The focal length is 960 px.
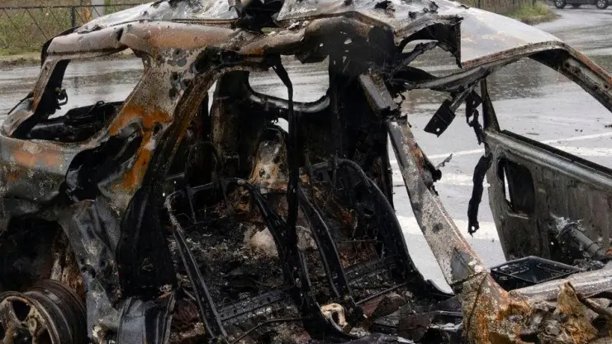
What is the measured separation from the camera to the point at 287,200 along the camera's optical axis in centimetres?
460

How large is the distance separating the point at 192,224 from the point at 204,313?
1.08 meters

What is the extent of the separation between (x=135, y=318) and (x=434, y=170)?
1.27m

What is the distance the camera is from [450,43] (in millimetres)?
3419

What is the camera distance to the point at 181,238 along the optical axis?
3880 millimetres

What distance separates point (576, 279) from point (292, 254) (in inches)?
70.7

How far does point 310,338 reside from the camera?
4.08m

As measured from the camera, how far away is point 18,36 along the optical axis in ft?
71.3

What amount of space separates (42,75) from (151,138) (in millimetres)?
1256

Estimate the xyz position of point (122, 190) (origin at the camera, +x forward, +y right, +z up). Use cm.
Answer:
(365, -71, -7)

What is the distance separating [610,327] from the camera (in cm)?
247

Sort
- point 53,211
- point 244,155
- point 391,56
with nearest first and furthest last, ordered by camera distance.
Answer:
point 391,56, point 53,211, point 244,155

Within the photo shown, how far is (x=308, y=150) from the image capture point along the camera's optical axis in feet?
16.2

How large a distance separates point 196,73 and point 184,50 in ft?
0.35

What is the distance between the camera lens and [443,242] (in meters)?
2.83

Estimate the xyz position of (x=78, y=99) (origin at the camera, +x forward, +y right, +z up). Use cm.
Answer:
(1348, -325, 104)

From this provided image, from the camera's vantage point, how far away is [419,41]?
3.55 metres

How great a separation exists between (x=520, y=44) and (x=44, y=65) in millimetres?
2253

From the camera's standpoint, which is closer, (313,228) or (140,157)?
(140,157)

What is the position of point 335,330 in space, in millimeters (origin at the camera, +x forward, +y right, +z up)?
(4028, 119, -657)

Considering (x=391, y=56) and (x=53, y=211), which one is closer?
(x=391, y=56)

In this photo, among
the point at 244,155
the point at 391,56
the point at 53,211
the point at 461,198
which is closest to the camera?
the point at 391,56

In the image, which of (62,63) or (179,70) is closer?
(179,70)
